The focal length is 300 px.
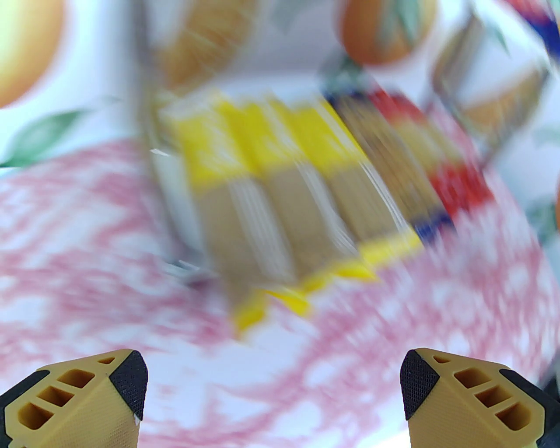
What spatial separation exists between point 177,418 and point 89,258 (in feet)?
0.742

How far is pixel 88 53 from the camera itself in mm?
321

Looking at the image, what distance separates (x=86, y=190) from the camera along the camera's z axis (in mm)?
382

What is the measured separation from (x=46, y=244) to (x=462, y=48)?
97.1 cm

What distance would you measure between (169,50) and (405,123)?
1.265 ft

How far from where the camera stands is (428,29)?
1.514 feet

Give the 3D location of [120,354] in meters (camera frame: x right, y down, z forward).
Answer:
(-0.051, 0.043, 0.082)

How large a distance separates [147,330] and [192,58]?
1.339ft

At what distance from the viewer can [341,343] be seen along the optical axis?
318 millimetres

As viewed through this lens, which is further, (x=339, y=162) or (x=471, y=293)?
(x=471, y=293)

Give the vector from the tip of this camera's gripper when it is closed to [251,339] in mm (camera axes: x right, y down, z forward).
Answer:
(-17, 80, 219)

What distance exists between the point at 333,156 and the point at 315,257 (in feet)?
0.450

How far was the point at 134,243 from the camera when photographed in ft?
1.151

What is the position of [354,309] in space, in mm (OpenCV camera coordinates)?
(101, 103, 343)

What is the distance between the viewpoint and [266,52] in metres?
0.446

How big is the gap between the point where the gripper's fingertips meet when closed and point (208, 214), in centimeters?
20.7

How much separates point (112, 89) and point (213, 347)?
0.425 metres

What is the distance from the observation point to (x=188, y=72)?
0.433 meters

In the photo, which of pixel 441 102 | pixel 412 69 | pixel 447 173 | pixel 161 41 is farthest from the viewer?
pixel 441 102

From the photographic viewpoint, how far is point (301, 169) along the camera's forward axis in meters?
0.309

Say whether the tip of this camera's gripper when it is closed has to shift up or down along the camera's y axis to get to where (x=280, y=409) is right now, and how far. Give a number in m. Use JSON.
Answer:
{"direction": "down", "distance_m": 0.151}

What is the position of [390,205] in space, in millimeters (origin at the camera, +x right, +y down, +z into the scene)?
(128, -22, 300)

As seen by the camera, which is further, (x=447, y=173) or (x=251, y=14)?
(x=251, y=14)

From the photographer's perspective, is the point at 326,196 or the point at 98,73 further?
the point at 98,73

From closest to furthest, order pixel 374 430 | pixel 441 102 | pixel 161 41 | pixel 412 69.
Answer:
1. pixel 374 430
2. pixel 161 41
3. pixel 412 69
4. pixel 441 102

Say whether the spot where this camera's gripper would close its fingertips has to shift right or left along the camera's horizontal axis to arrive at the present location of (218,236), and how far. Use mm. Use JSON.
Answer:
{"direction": "left", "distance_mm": 44}

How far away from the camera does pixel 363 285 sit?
0.362 m
